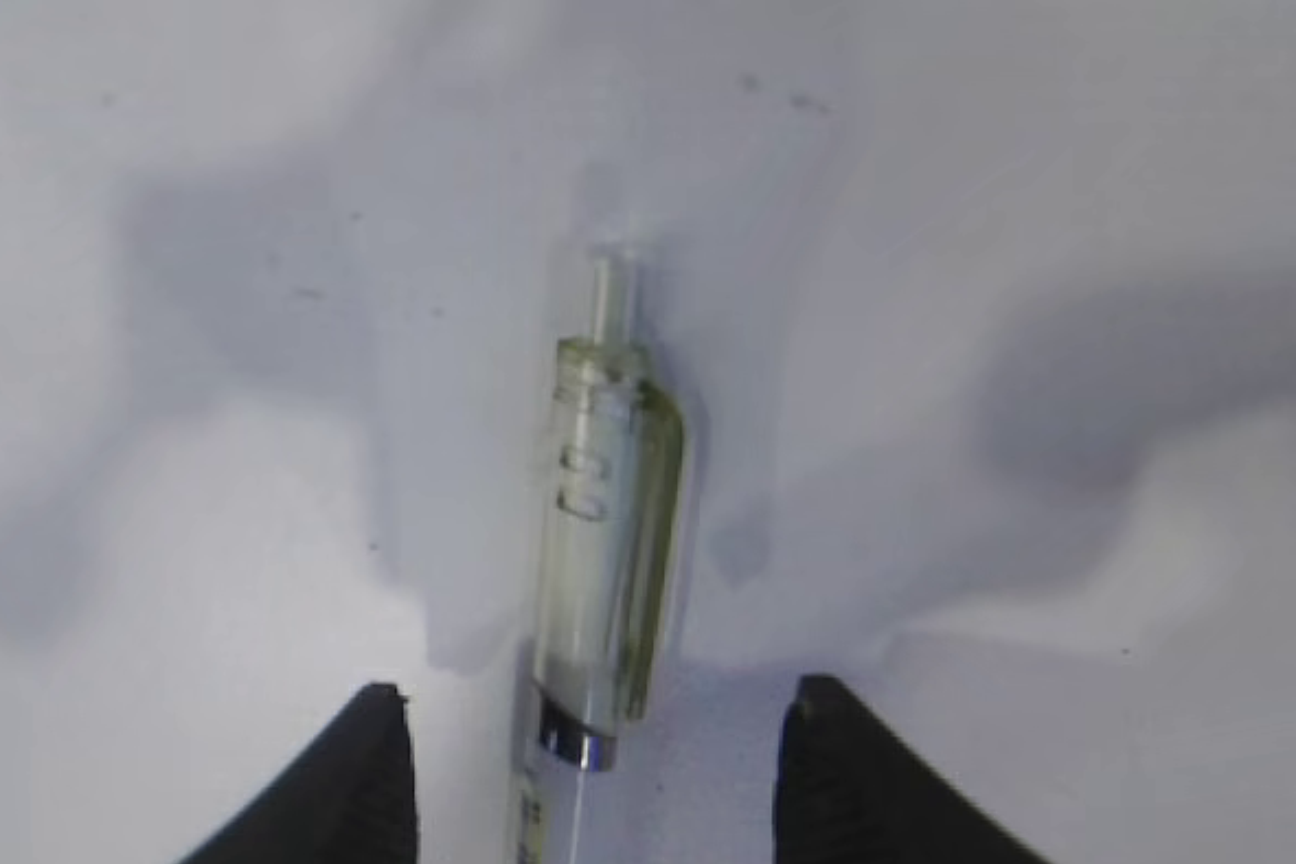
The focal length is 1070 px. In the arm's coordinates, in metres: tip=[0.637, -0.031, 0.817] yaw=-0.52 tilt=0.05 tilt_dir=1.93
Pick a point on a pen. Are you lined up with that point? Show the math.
Pen: at (617, 426)
Going straight down, the gripper lands at: (589, 664)
Offset right in the image ≈ 0.004 m
Offset up in the image ≈ 0.030 m
Image right, in the arm's axes = (cos(yaw), sin(yaw)) = (cos(-0.52), sin(-0.52)) = (0.868, -0.497)
Image up, in the arm's axes = (-sin(yaw), cos(yaw)) = (0.497, 0.868)
Move = offset right * image right + offset up * image up = 0.004 * (0.868, -0.497) + 0.030 * (0.497, 0.868) = (0.018, 0.024) m
Goal = tip + move = (0.637, -0.031) + (0.018, 0.024) = (0.655, -0.007) m
Length of the move = sqrt(0.018^2 + 0.024^2) = 0.030 m
Lined up (within 0.02 m)? 0.030 >= 0.02, so no
